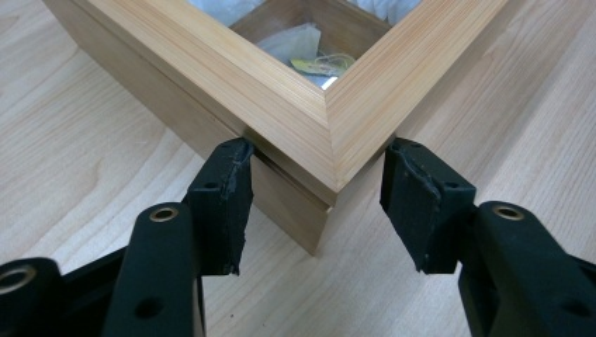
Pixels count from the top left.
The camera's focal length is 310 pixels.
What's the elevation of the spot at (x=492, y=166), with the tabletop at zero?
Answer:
0.0cm
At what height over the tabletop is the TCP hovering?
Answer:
6.1cm
